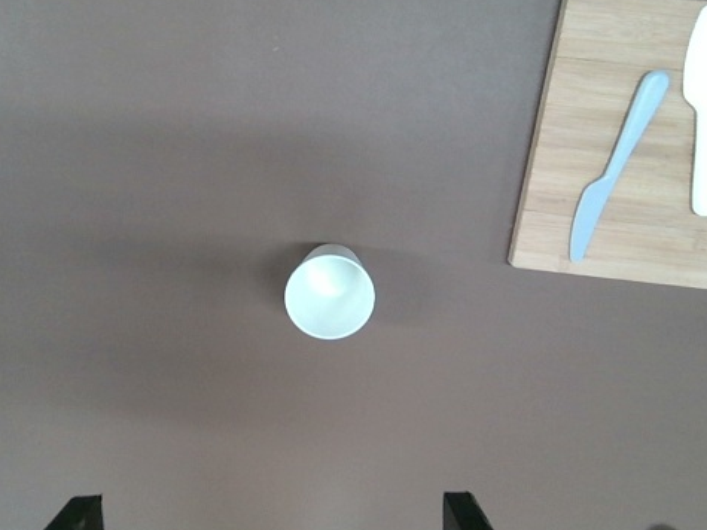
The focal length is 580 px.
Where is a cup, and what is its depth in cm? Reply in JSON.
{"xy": [329, 291], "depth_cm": 55.8}
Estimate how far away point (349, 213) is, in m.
0.56
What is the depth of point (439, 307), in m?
0.58
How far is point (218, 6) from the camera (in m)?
0.50
